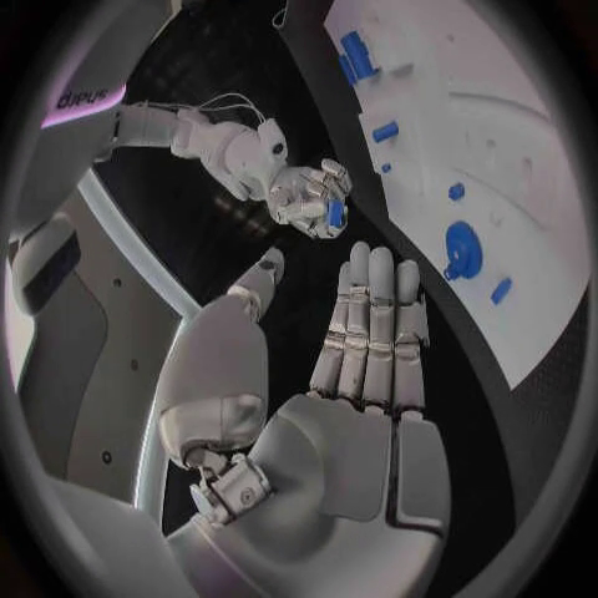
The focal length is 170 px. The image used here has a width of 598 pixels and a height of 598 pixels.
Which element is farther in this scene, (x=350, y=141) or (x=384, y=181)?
(x=350, y=141)

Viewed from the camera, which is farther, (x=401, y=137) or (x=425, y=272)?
(x=425, y=272)

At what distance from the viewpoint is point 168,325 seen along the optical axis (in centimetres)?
137.1

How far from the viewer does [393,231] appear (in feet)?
1.30

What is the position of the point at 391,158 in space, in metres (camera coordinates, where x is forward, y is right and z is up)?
(0.222, 0.152, 0.189)

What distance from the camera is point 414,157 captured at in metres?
0.17

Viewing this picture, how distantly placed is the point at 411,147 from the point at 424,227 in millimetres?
117

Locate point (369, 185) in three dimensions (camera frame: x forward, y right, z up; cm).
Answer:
(41.5, 19.3, 25.9)

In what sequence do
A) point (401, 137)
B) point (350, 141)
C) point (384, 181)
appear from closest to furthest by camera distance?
point (401, 137) → point (384, 181) → point (350, 141)

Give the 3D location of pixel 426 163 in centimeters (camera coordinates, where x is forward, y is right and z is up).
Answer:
(15.8, 16.4, 14.2)

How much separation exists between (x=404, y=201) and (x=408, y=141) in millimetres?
116

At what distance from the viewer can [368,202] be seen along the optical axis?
1.637 feet

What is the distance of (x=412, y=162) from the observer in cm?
18.1

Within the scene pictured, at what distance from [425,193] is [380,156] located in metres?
0.11

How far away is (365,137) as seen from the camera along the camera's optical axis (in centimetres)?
26.4

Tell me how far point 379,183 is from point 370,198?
0.11 metres

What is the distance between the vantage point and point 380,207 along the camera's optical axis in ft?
1.35

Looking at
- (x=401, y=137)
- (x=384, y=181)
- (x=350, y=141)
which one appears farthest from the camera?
(x=350, y=141)

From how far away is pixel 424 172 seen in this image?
0.17 metres

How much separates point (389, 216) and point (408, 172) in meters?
0.18

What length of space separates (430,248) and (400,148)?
0.15 meters

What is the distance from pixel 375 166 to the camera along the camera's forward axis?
0.960 feet

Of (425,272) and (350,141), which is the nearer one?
(425,272)
